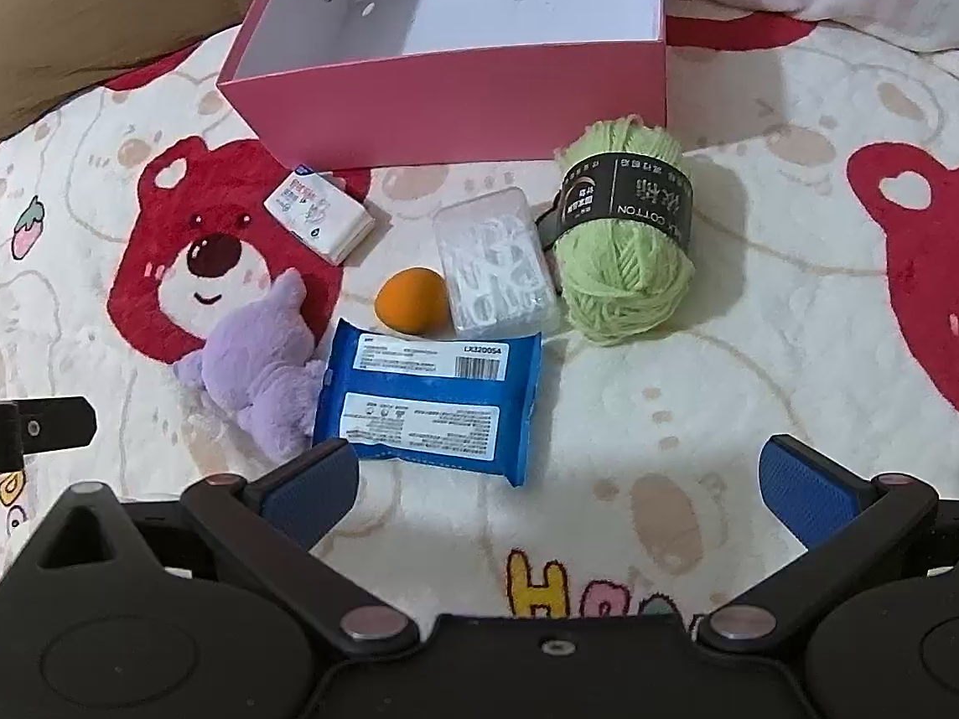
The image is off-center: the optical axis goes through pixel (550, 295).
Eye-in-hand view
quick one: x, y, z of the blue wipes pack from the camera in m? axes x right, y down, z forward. (-0.067, 0.054, 0.328)
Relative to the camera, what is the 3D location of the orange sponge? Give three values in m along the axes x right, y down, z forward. (-0.081, -0.002, 0.346)
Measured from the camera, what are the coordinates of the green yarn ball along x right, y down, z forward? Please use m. (0.033, -0.031, 0.301)
